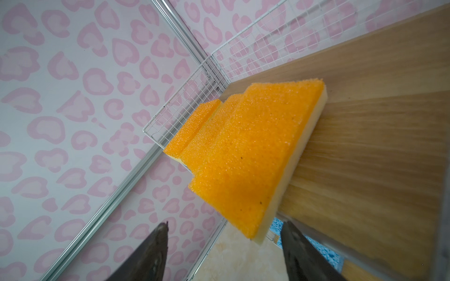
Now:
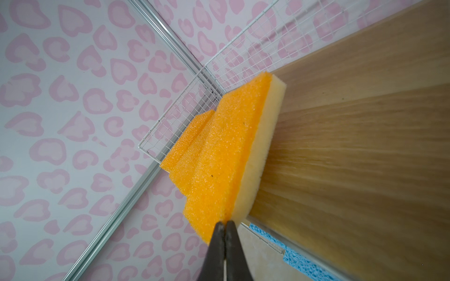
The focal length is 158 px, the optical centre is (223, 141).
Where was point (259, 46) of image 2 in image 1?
[266, 38]
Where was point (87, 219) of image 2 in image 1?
[85, 199]
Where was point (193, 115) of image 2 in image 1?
[197, 103]
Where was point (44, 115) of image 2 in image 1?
[43, 92]
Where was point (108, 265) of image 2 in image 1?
[105, 244]
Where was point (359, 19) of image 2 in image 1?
[368, 19]
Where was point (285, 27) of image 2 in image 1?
[296, 21]
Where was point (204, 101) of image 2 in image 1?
[208, 90]
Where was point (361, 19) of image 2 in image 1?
[370, 20]
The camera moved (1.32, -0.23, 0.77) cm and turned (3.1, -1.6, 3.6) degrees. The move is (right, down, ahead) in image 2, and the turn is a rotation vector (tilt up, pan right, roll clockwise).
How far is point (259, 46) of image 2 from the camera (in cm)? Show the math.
Match in image 1: (266, 38)
Lens distortion: small, but non-square pixels can throw off triangulation
Depth ≈ 38.7 cm
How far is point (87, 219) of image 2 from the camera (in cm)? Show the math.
Match in image 1: (85, 199)
Lens distortion: small, but non-square pixels can throw off triangulation
Depth ≈ 46.9 cm
